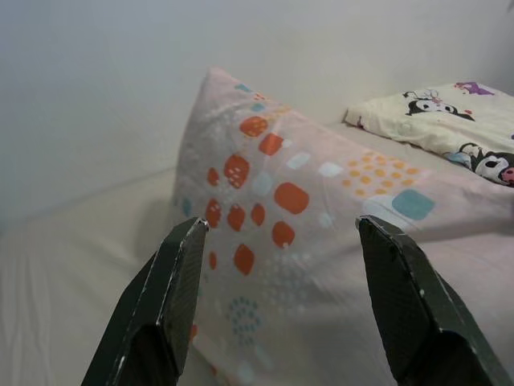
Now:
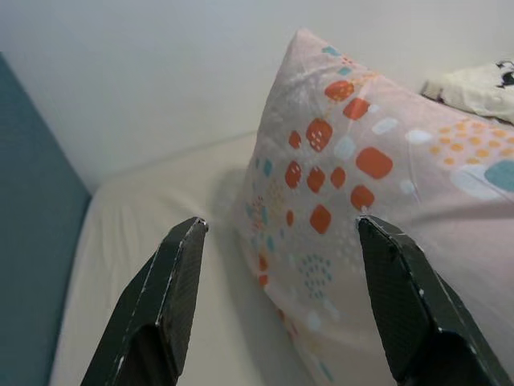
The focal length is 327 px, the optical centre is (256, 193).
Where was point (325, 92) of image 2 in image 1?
[240, 128]
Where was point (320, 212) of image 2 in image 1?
[243, 252]
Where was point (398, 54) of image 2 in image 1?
[318, 85]
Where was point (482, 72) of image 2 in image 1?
[392, 101]
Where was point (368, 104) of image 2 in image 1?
[281, 139]
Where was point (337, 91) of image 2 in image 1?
[251, 127]
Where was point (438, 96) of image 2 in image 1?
[358, 123]
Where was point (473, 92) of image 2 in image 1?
[387, 119]
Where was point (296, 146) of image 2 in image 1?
[215, 184]
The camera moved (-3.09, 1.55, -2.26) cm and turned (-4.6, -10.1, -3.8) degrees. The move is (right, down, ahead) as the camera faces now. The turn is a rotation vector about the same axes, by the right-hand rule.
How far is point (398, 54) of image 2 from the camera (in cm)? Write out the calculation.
Match in image 1: (318, 85)
Lens distortion: small
With the camera's turn undone = (318, 85) rotated by (4.6, 10.1, 3.8) degrees = (392, 55)
Parallax in x = 392 - 398 = -6 px, too small to triangulate
Depth: about 91.6 cm
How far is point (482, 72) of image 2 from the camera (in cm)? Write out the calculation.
Match in image 1: (392, 101)
Lens distortion: small
With the camera's turn undone = (392, 101) rotated by (4.6, 10.1, 3.8) degrees = (479, 74)
Parallax in x = 479 - 482 = -3 px, too small to triangulate
Depth: about 98.6 cm
